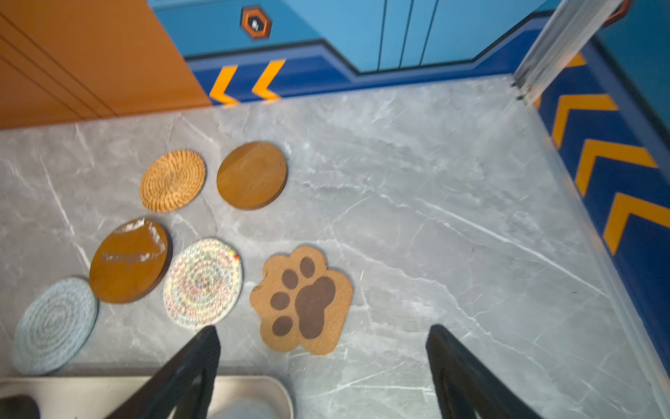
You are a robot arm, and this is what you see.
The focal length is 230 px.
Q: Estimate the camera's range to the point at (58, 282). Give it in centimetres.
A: 32.6
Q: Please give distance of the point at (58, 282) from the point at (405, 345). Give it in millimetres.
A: 468
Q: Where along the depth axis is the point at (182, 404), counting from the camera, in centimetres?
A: 7.5
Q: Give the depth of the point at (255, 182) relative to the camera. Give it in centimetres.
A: 35.5
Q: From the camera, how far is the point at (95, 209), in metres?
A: 0.375
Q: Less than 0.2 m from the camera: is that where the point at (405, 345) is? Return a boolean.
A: False
